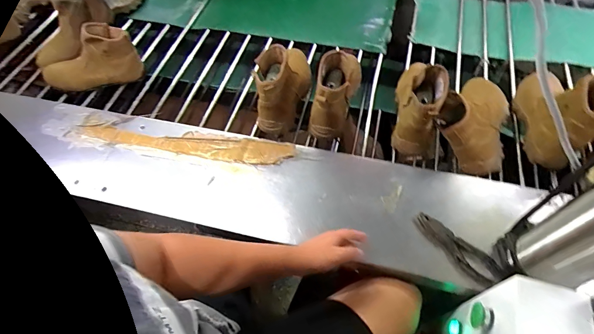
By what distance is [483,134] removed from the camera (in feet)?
2.465

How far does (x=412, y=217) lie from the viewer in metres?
0.703

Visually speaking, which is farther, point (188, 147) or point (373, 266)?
point (188, 147)

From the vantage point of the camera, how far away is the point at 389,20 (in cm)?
114.5

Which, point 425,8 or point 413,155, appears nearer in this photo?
point 413,155

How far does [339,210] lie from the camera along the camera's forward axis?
28.68 inches

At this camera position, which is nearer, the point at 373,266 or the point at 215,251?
the point at 215,251

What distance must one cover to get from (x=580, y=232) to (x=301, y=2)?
1.107 meters

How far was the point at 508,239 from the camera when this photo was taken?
2.100 feet

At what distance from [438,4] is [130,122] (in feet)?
3.487

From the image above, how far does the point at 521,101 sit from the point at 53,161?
1156mm

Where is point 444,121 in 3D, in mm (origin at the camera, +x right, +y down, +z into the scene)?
(353, -110, 826)

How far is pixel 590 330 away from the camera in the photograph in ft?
1.480

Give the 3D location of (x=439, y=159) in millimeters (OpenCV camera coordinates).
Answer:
(565, -29, 1367)

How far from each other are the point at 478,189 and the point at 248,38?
804 millimetres

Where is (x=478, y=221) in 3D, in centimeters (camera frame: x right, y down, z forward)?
(36.9, 11.1, 70.0)

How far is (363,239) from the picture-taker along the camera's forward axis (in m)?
0.648

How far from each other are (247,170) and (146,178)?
0.233m

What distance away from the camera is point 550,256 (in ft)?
1.807

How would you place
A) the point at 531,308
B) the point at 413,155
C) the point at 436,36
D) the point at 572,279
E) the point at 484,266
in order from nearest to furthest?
the point at 531,308 < the point at 572,279 < the point at 484,266 < the point at 413,155 < the point at 436,36

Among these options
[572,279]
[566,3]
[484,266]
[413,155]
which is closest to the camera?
[572,279]

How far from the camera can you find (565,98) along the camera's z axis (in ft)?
2.458

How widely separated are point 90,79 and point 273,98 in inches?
21.25
